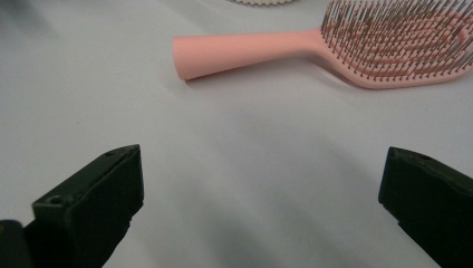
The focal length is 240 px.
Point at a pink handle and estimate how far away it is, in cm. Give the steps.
Pixel: (208, 55)
Endpoints: (174, 58), (313, 52)
Span in the image = sqrt((313 - 174)^2 + (58 - 52)^2) = 139 px
True span ≈ 9.5 cm
Distance = focal length * true span / span in the image = 240 * 9.5 / 139 = 16.4 cm
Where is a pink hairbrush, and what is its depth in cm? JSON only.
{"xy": [395, 44], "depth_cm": 17.4}
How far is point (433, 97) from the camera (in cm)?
16.2
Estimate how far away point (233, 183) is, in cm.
13.8
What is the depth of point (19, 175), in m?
0.148
